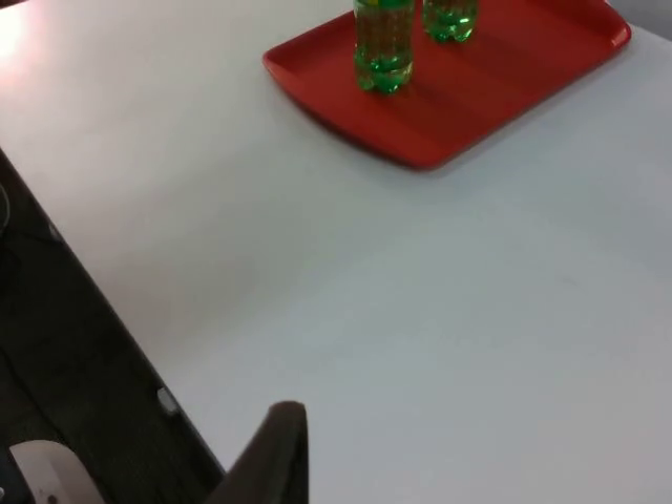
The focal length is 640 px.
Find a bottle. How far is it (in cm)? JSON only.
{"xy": [383, 53], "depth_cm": 64.7}
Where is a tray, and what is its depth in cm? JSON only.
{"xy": [528, 47], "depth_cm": 72.2}
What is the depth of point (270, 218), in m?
0.563
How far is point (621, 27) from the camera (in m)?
0.714
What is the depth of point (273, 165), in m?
0.610
